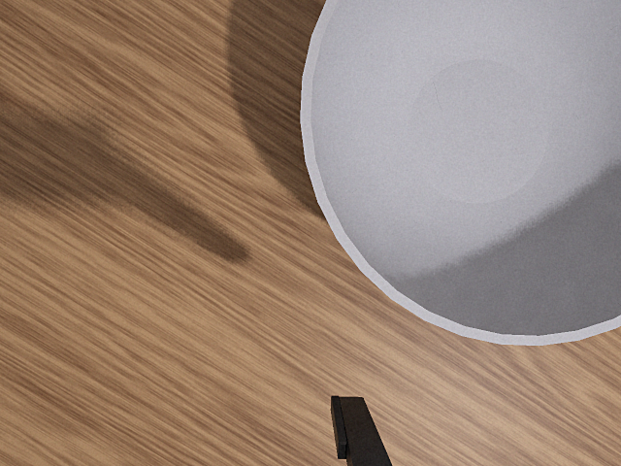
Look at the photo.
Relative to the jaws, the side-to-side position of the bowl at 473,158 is 10.2 cm right.
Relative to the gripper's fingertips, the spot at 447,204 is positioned 9.2 cm right, 3.9 cm up and 7.4 cm forward.
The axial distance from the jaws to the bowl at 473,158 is 7.7 cm.
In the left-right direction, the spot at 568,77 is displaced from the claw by 13.6 cm right.
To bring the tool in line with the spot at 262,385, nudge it right.
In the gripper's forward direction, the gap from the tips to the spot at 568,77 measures 8.0 cm.
